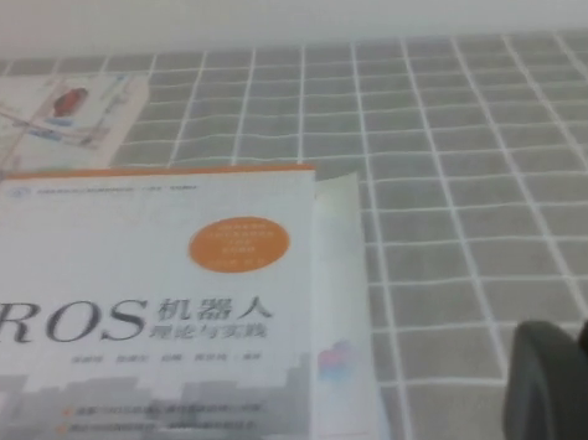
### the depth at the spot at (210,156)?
55.7 centimetres.

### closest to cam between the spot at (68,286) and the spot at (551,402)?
The spot at (551,402).

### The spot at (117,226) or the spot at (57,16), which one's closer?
The spot at (117,226).

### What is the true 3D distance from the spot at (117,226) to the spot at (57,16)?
41.9 centimetres.

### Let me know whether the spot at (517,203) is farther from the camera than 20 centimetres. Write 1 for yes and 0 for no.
1

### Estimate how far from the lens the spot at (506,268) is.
41.5 centimetres.

